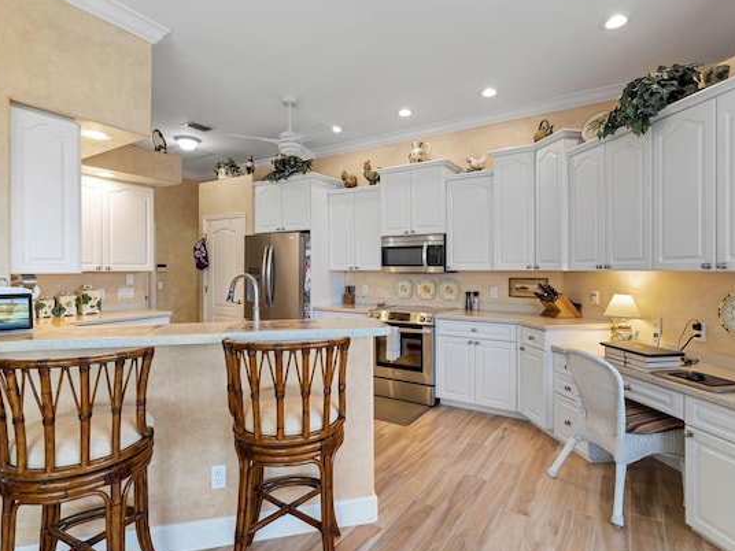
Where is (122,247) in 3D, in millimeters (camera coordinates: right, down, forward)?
(-2547, -294, 4063)

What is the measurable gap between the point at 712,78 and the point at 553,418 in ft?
8.52

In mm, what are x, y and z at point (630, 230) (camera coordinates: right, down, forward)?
(1884, -319, 2691)

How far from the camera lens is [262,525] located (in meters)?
1.72

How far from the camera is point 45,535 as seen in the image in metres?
1.61

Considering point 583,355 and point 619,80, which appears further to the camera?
point 619,80

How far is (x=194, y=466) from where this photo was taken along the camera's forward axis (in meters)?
1.97

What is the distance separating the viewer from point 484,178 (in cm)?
391

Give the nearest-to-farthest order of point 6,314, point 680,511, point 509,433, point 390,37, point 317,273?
point 6,314
point 680,511
point 390,37
point 509,433
point 317,273

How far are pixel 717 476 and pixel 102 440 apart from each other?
2767mm

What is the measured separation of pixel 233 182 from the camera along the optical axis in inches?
205

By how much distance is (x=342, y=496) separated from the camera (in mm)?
2140

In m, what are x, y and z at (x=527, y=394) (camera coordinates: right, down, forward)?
(1.43, 1.06, 3.40)

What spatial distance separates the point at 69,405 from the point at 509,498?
96.8 inches

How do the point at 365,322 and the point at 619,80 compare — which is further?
the point at 619,80

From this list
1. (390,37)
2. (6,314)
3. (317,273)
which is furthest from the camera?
(317,273)

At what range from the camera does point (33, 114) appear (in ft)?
7.23

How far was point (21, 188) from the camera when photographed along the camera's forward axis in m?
2.17

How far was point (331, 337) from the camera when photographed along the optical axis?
1.94 meters

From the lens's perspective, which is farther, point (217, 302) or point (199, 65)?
point (217, 302)

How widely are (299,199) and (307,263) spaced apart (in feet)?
2.68

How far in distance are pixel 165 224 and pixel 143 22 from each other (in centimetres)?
382

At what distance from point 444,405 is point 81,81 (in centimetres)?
392
